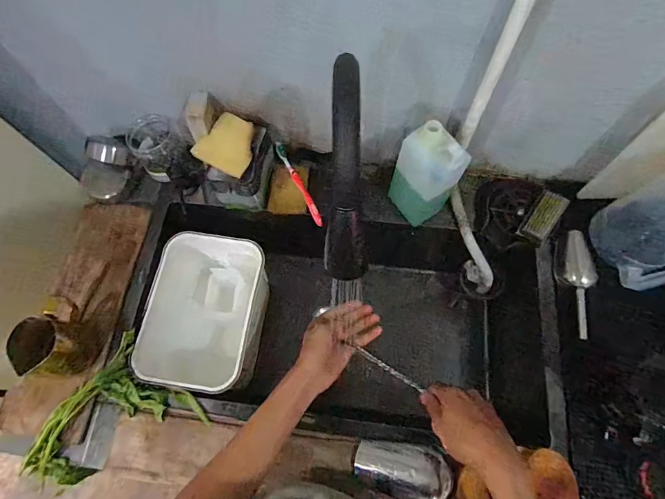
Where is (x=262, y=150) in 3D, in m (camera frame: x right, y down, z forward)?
(-0.127, -0.177, 0.693)

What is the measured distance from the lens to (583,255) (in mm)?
696

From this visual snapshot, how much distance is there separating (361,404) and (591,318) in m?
0.446

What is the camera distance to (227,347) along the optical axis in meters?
0.826

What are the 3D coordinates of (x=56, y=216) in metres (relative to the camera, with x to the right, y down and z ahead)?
(-0.622, -0.074, 0.848)

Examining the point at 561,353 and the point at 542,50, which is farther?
the point at 561,353

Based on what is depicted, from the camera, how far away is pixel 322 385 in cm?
57.2

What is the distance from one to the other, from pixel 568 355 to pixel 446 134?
1.338 feet

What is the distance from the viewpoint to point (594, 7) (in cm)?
47.0

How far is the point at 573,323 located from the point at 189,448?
0.642 metres

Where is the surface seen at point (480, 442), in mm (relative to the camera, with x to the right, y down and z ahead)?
(157, 206, 430)

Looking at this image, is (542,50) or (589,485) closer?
(542,50)

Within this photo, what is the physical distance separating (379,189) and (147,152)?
441mm

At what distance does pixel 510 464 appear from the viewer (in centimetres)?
42.0

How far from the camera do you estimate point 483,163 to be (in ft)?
2.434

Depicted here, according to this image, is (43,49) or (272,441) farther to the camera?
(43,49)

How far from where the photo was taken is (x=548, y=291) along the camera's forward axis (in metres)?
0.694

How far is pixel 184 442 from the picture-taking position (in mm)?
594

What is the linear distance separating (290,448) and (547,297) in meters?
0.494

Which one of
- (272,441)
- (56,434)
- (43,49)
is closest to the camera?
(272,441)

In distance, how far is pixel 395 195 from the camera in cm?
71.0

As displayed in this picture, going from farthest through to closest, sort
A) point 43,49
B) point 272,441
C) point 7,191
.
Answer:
point 7,191 > point 43,49 > point 272,441

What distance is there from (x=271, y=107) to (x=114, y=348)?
0.499 m
